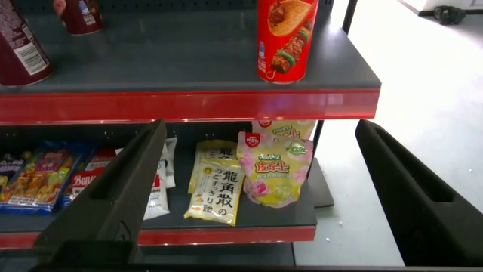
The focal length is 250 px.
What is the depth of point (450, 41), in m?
2.59
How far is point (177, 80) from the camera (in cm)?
32.4
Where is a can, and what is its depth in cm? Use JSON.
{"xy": [285, 16], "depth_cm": 25.4}
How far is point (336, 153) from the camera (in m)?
1.53
